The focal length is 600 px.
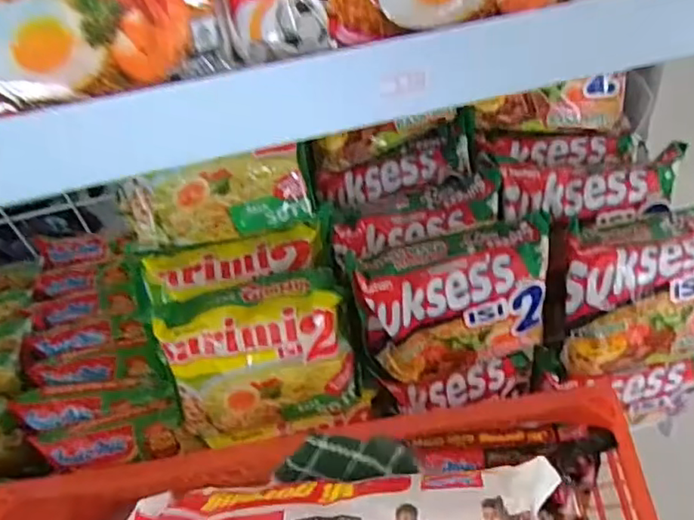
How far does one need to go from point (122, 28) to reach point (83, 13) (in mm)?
12

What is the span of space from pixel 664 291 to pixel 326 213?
0.828 feet

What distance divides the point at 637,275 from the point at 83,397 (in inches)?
17.29

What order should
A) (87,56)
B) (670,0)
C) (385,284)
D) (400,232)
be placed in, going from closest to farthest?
(87,56) < (670,0) < (385,284) < (400,232)

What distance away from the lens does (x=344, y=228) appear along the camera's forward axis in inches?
17.88

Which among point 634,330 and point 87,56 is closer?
point 87,56

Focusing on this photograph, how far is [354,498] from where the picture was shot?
0.188 meters

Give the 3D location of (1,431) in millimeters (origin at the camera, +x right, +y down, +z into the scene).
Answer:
(-286, 142, 500)

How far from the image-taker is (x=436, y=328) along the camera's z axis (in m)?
0.428

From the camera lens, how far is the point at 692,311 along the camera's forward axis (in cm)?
42.9

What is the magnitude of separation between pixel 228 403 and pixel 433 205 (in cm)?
21.5

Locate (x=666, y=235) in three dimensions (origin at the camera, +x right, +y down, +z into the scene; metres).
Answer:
(0.231, -0.017, 0.431)

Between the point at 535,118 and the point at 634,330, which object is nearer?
the point at 634,330

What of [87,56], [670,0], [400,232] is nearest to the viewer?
[87,56]

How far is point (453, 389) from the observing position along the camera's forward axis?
0.466m

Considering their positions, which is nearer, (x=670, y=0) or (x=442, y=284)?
(x=670, y=0)

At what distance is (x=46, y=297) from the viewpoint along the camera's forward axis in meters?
0.574

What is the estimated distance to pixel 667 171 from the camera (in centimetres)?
45.8

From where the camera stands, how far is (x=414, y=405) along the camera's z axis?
0.463 meters

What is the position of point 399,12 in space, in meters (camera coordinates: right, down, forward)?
(0.017, -0.081, 0.196)

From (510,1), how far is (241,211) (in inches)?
11.27

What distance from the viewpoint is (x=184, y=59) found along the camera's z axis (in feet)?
0.650

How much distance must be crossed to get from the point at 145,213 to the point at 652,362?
15.51 inches
